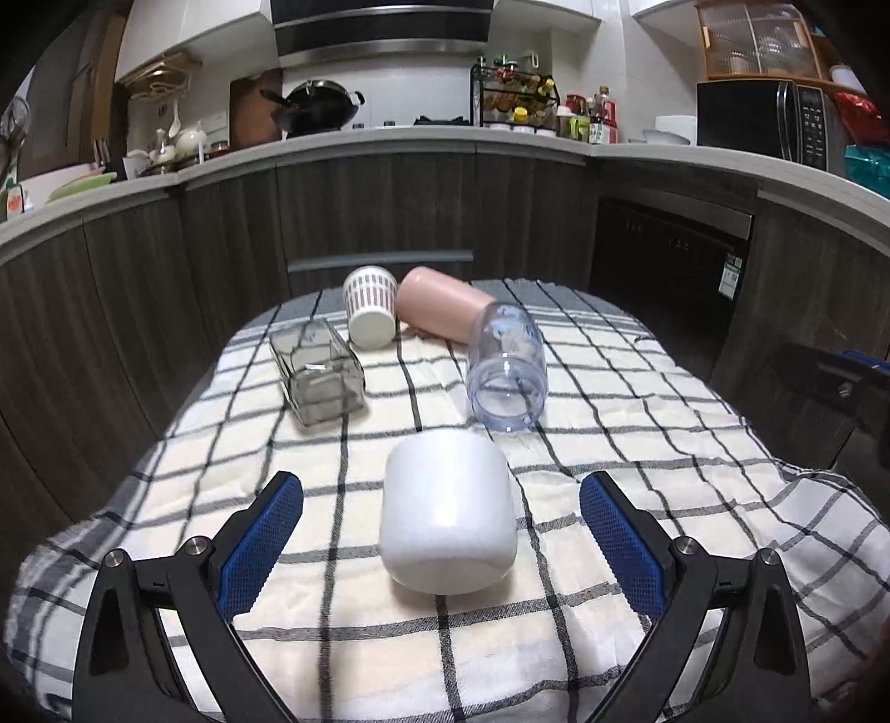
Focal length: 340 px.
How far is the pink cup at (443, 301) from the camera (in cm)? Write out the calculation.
Physical size ~ 6.9 cm
Opposite edges: (429, 332), (454, 278)
Size in pixels = sqrt((454 - 429)**2 + (332 - 278)**2) = 60 px
Depth = focal length * physical size / size in pixels = 340 * 6.9 / 60 = 39.1 cm
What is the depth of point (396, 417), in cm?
28.3
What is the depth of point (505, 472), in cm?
16.7
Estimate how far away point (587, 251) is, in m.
1.034
